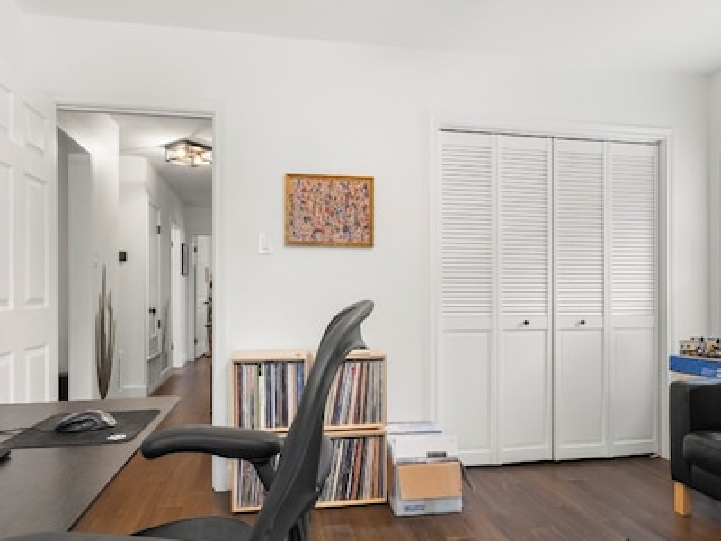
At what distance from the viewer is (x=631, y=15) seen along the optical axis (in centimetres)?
283

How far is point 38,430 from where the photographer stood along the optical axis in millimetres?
1305

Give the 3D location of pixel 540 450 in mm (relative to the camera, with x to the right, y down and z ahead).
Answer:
(1162, 1166, 3324)

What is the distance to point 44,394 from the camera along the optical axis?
258 cm

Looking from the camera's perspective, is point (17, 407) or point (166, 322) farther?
point (166, 322)

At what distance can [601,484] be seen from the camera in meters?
2.94

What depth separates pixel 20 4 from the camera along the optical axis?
2791mm

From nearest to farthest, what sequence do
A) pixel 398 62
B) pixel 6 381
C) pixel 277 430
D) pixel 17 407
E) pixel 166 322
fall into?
pixel 17 407 → pixel 6 381 → pixel 277 430 → pixel 398 62 → pixel 166 322

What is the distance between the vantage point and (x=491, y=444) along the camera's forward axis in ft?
10.7

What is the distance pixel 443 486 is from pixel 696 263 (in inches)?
93.2

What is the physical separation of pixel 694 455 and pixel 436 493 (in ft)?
3.98

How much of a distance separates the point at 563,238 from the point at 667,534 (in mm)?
1790

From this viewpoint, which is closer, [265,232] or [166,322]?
[265,232]

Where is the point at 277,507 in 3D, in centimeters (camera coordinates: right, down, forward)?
(-11, 33, 71)

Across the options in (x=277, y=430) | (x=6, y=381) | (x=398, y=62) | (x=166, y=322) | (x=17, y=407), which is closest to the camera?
(x=17, y=407)

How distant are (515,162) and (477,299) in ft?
2.96

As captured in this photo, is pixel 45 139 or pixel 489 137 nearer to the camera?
pixel 45 139

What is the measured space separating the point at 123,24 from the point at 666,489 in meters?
3.93

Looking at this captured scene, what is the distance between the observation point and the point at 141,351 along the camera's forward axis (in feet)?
18.4

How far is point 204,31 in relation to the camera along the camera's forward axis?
119 inches

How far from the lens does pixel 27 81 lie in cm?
253

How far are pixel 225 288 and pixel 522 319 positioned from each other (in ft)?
6.01

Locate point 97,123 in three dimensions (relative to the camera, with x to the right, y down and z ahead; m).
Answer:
(-2.12, -1.18, 4.39)
